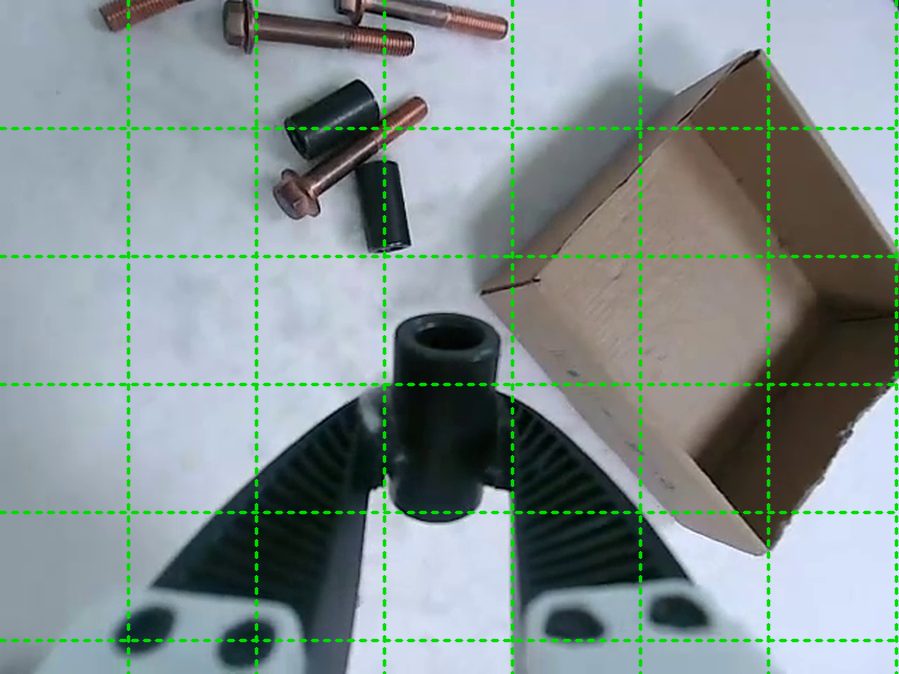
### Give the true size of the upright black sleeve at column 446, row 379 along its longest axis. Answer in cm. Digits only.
4.1

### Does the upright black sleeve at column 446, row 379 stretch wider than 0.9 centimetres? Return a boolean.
true

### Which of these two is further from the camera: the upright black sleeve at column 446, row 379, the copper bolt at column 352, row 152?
copper bolt

